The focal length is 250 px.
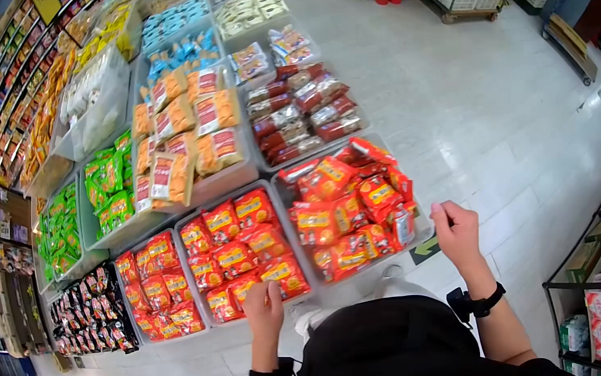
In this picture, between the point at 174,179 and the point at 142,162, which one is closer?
the point at 174,179

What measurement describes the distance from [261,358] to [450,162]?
5.509 feet

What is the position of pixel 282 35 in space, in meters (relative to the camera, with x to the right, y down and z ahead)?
(-0.082, -0.570, 0.812)

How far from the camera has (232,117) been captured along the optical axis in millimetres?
483

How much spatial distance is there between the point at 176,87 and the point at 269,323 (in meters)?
0.543

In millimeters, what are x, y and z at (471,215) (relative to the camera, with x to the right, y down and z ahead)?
(263, 46, 320)

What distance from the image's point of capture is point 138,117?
52.9cm

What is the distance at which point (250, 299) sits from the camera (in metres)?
0.414

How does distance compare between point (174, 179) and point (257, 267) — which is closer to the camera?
point (174, 179)

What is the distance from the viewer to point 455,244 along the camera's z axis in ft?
1.055

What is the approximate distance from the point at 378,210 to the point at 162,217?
0.576 m

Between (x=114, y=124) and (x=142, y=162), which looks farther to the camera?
(x=114, y=124)

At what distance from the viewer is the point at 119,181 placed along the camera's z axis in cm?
51.7

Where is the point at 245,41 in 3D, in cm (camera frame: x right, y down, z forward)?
(-23.2, -57.2, 84.4)

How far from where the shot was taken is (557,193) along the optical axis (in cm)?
128.3

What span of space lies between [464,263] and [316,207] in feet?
1.064

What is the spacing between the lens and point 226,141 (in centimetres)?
47.5

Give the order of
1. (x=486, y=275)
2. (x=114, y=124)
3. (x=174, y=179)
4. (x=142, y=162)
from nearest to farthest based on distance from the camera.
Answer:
(x=486, y=275), (x=174, y=179), (x=142, y=162), (x=114, y=124)

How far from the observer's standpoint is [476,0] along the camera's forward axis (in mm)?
1612

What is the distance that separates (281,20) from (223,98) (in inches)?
22.18

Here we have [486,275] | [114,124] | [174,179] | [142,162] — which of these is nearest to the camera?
[486,275]

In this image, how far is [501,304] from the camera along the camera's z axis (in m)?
0.278

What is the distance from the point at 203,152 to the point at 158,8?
102.3 cm
